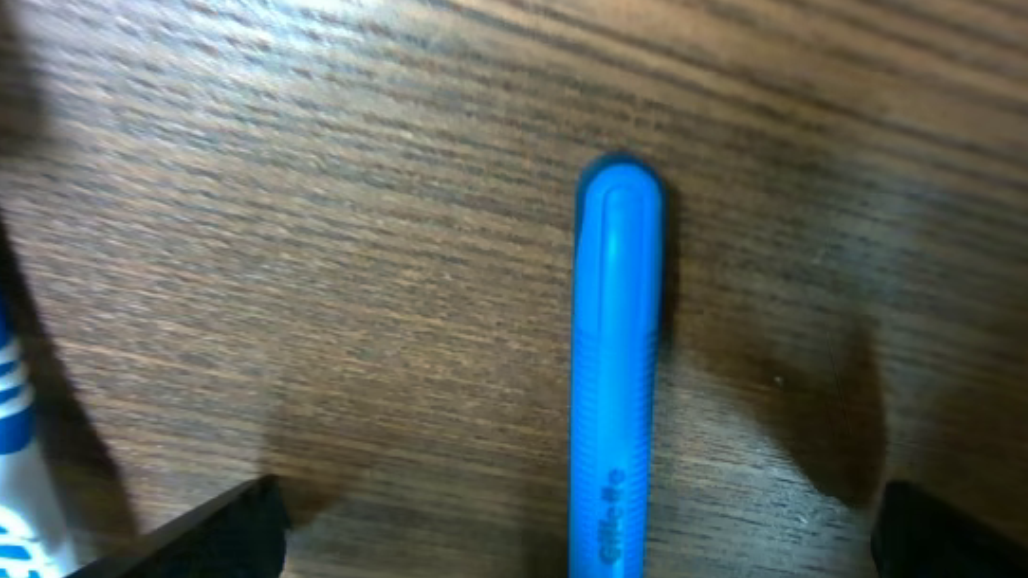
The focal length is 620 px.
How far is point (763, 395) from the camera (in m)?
0.09
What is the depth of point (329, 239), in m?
0.08
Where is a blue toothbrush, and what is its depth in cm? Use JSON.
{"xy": [617, 228], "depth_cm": 7.0}
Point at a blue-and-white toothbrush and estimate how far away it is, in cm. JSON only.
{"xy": [23, 541], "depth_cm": 8.6}
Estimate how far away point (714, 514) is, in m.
0.10
